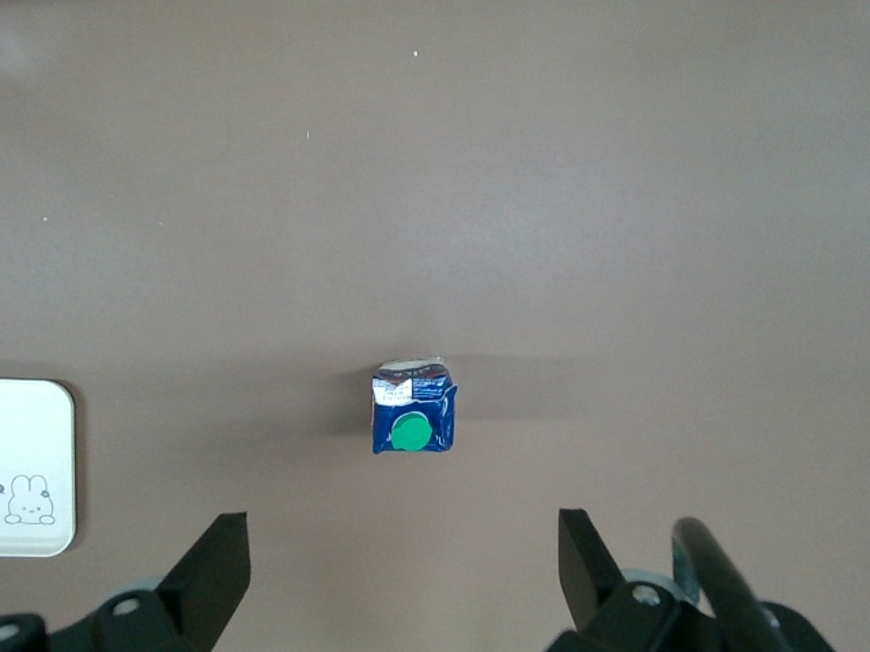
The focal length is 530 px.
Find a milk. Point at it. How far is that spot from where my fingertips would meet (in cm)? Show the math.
Where the fingertips would meet: at (403, 519), depth ≈ 16.4 cm
Milk: at (412, 423), depth ≈ 43.8 cm
Ahead = object depth − fingertip depth = 43.8 − 16.4 = 27.4 cm
Right of the fingertips ≈ -1.0 cm
Down from the fingertips ≈ 1.9 cm
Straight-line distance = √(ahead² + right² + down²) = √(27.4² + (-1.0)² + 1.9²) = 27.5 cm
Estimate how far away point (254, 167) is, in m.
0.611
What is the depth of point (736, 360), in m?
0.643
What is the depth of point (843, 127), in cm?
61.6
